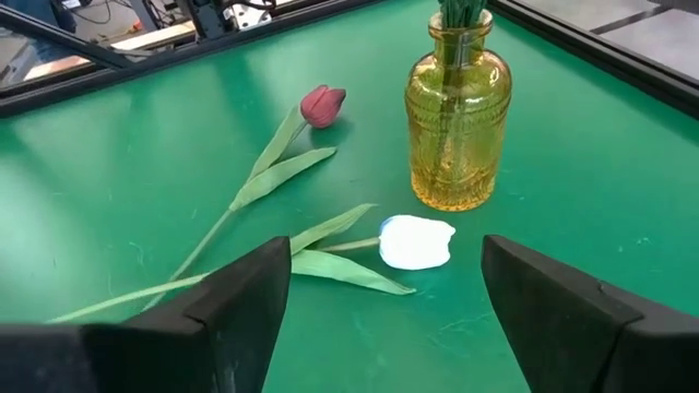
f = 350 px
claw alignment to the dark red tulip at (x=322, y=105) (inches): 1.3 left; 0.7 up
the white bud at (x=417, y=240) horizontal side vs hand: right
remaining fingertip advance to the white bud at (x=417, y=240) (inches): 4.1
